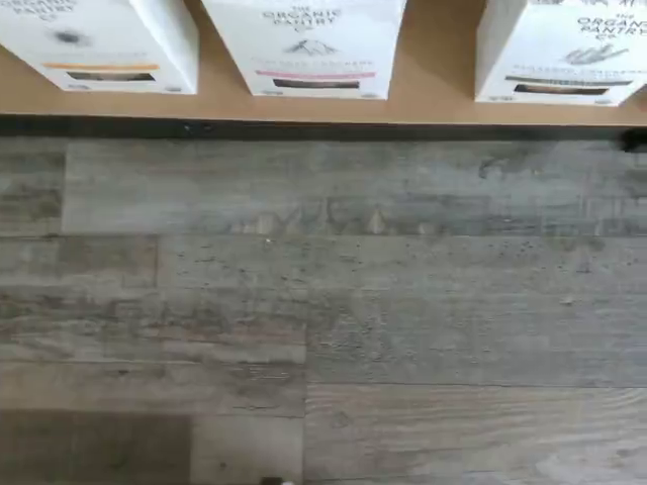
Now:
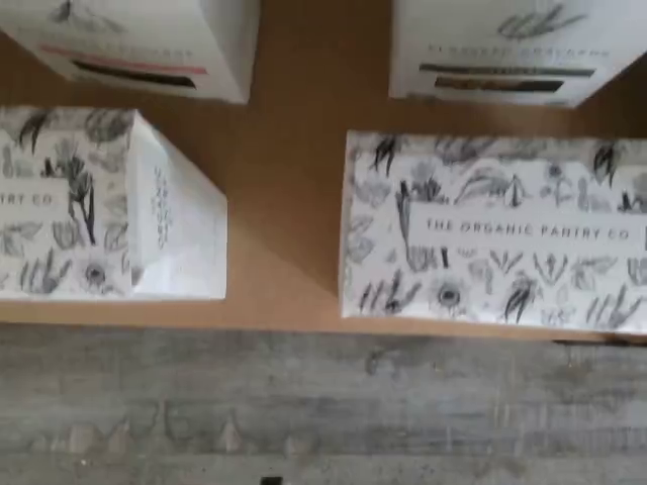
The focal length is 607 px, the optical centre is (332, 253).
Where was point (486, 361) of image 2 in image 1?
[573, 166]
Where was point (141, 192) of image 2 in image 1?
out of view
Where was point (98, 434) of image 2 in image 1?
[278, 221]
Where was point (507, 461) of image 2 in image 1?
[590, 240]
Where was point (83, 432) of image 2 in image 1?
[268, 220]
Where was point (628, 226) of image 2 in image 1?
out of view
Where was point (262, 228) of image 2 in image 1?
[412, 48]
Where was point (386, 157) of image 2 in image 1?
out of view
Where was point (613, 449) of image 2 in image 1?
out of view
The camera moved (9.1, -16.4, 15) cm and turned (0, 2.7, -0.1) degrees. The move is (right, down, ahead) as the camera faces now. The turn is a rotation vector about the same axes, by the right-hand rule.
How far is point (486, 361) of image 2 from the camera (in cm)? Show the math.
In image 1: (573, 166)
Lens distortion: small
Without the rotation = (573, 166) rotated by (0, -2.7, 0.1) degrees = (541, 168)
Disparity in y = 168 - 361 = -193 px
Pixels from centre = 168 - 253 = -85 px
Depth = (focal length × move down - pixels from centre × move ahead) / disparity = (607 × (-16.4) - (-85) × 15) / (-193) = (-9954.8 - (-1275)) / (-193) = -8679.8 / (-193) = 45.0 cm
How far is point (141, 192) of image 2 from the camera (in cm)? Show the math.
In image 1: out of view, so can't triangulate
Depth by eye ≈ 21.0 cm
